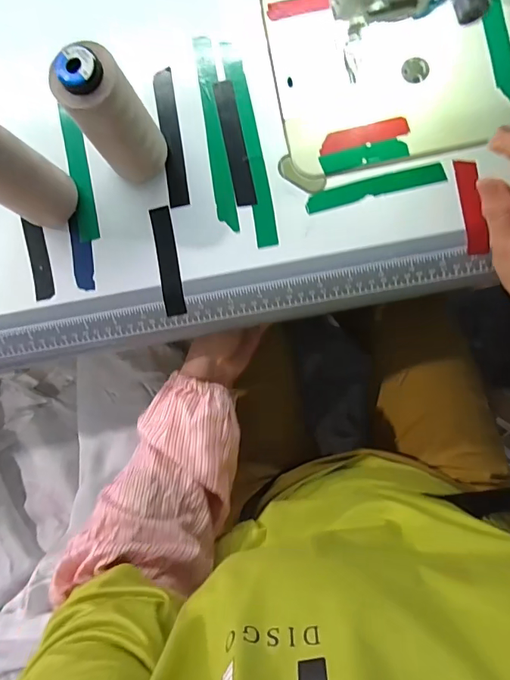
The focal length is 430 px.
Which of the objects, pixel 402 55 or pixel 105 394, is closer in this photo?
pixel 402 55

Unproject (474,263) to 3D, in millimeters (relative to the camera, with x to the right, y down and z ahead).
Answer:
(181, -63, 352)

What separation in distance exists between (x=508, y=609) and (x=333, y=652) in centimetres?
10.4

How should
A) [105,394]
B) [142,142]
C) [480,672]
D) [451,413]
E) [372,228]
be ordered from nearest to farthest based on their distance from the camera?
[480,672] → [142,142] → [372,228] → [451,413] → [105,394]

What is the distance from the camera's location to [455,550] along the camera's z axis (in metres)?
0.288

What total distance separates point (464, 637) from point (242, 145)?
366 mm

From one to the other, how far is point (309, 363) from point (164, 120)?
29.20 inches

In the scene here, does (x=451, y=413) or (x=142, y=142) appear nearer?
(x=142, y=142)

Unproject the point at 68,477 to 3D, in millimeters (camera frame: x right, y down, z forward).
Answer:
(-277, 204, 634)

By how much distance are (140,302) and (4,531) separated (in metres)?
0.499

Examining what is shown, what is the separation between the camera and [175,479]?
38.0 centimetres

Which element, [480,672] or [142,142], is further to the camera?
[142,142]

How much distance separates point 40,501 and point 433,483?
0.571m

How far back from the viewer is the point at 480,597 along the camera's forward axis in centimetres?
24.0

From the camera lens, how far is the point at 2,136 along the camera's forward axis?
0.901ft

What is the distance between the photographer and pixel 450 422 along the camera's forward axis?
0.495m

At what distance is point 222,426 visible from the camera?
0.395 meters

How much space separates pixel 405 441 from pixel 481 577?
0.276 metres

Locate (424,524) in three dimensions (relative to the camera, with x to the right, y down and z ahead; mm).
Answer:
(131, 143, 330)

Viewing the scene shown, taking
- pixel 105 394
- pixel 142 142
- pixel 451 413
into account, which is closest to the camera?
pixel 142 142

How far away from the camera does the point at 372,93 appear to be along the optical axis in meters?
0.357

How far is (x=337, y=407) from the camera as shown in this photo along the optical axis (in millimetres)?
1056

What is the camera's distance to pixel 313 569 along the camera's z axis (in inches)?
10.20
